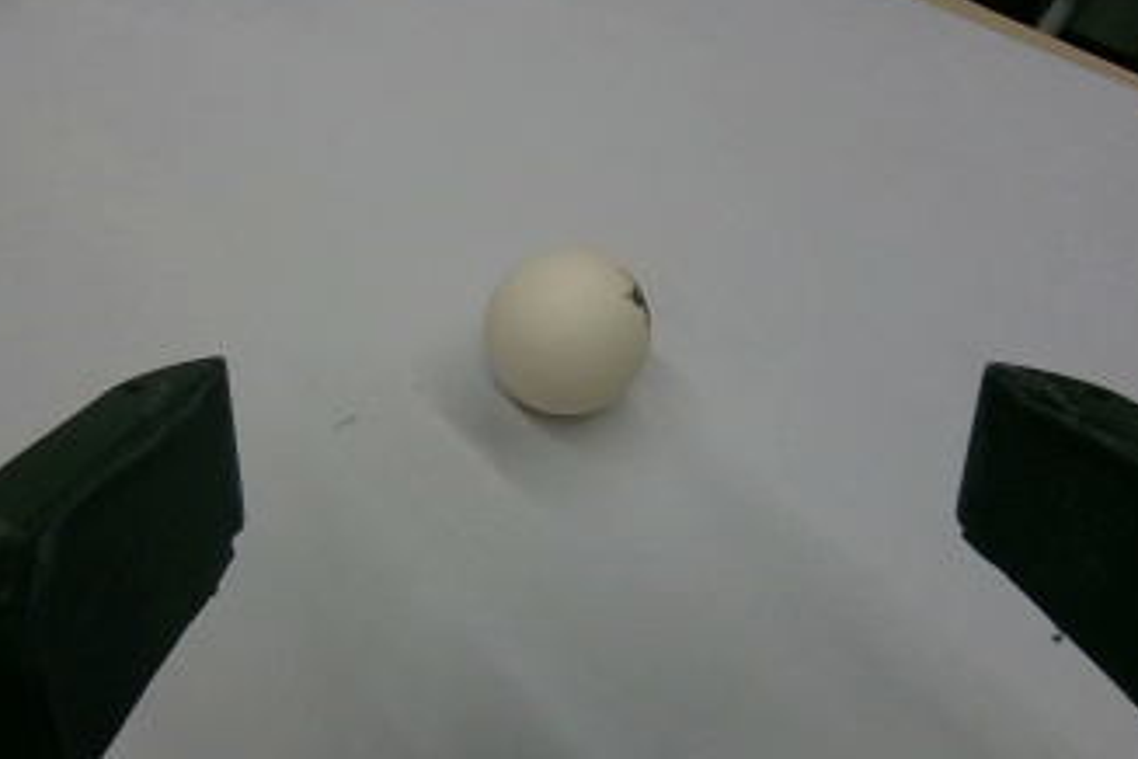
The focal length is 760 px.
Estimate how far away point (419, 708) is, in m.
0.139
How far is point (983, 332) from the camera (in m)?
0.226
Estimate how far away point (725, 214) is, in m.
0.249
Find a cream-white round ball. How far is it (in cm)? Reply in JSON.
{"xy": [565, 332], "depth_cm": 16.4}
